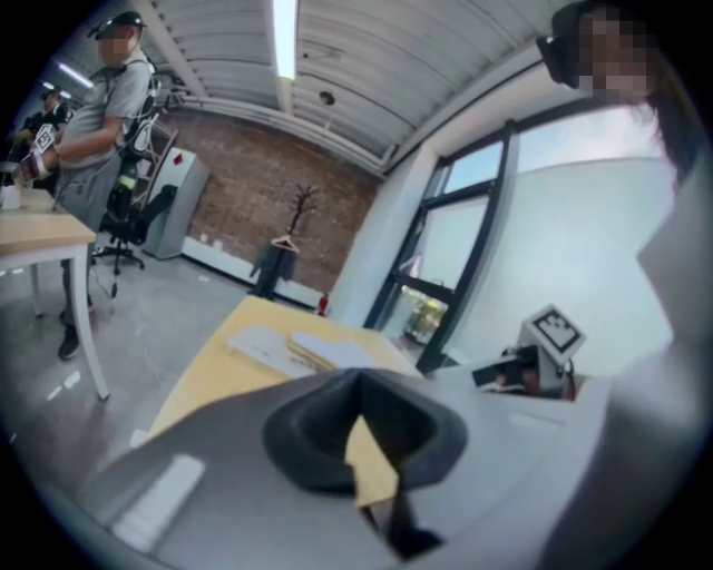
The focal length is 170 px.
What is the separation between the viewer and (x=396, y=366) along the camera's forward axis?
1.752 ft

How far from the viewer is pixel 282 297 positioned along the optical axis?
2.61m

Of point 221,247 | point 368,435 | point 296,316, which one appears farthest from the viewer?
point 221,247

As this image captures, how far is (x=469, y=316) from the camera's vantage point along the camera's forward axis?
873 mm

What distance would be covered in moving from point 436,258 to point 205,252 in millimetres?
3269

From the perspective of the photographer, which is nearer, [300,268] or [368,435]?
[368,435]

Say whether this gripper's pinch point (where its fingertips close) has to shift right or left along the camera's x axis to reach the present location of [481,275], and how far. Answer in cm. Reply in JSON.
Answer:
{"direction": "right", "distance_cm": 72.3}

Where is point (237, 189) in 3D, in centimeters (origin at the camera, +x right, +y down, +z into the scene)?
(-188.7, -152.1, 209.1)

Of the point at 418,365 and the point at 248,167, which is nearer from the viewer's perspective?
the point at 418,365

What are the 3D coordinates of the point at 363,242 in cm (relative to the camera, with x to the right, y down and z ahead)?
(8.4, -58.4, 218.2)

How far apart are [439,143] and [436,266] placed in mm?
1449

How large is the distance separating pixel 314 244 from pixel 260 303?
218.7 centimetres

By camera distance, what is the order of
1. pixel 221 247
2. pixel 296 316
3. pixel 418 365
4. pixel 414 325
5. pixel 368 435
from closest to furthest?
pixel 368 435
pixel 296 316
pixel 418 365
pixel 414 325
pixel 221 247

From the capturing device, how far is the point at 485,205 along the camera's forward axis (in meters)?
1.00

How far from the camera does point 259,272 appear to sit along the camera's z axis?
2.37 meters

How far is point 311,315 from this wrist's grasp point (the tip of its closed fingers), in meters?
0.59

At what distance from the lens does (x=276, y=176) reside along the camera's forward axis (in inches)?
87.16

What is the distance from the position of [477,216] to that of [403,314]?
1.19 metres

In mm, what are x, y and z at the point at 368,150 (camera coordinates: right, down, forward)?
(181, -2274, 2354)

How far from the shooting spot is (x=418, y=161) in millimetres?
1593

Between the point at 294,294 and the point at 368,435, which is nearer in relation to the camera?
the point at 368,435

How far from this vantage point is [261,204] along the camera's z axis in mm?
2253

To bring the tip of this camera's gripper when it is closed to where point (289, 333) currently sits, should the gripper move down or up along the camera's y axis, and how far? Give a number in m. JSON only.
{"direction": "down", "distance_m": 0.087}

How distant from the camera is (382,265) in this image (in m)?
1.71

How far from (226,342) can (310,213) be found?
8.418 feet

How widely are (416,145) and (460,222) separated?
55.85 inches

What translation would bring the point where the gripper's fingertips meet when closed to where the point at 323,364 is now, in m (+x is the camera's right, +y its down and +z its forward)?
(-0.089, 0.137, 0.266)
